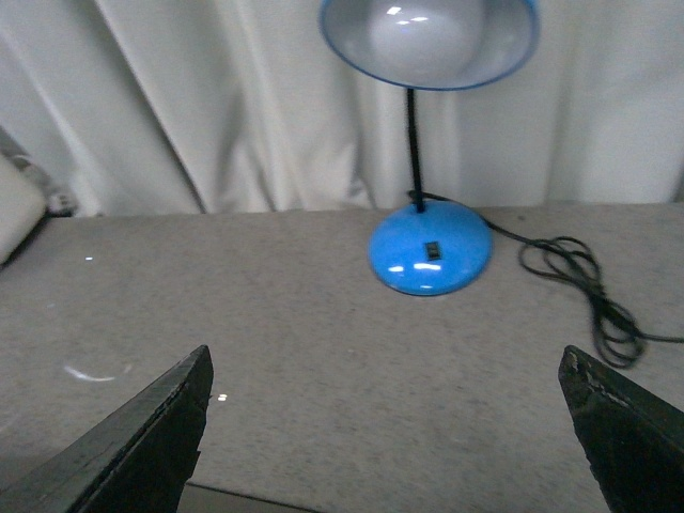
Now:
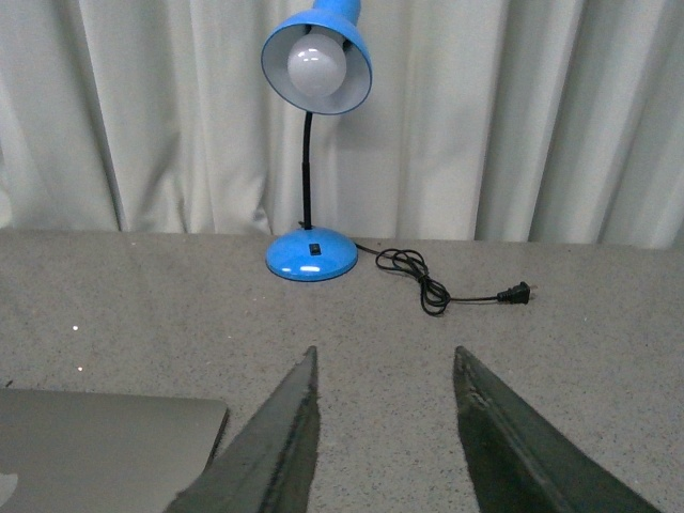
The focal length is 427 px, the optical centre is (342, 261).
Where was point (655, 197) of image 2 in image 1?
out of view
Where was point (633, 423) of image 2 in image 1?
out of view
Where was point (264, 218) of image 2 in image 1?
[362, 191]
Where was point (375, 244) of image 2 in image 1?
[515, 219]
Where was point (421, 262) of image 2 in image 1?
[588, 256]
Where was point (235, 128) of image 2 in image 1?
[308, 88]
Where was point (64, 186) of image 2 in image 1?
[133, 175]
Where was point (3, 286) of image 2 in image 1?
[100, 305]
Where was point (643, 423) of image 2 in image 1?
out of view
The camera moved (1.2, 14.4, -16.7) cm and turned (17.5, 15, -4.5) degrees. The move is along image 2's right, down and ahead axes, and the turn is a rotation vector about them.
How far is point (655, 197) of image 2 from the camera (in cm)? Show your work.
In image 1: out of view, so can't triangulate
Depth by eye ≈ 64.8 cm
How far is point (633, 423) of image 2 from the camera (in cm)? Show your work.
In image 1: out of view, so can't triangulate
Depth by eye ≈ 38.4 cm
